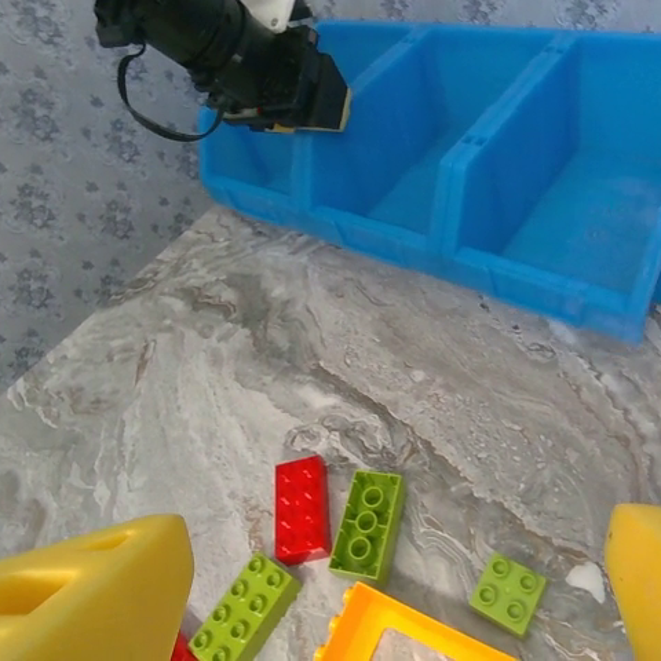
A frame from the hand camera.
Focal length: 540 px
Which direction in the image, down or up, should the bright blue plastic bin located at (529, 165) be moved toward the lime green brick located at (507, 595)? down
is the small red block located at (302, 536) too far away for the fingertips if they can only reach 0.1 meters? Reply YES or NO. YES
With respect to the camera, is the lime green brick located at (507, 595) moved farther or closer when it's brought to the bright blue plastic bin located at (529, 165)? farther
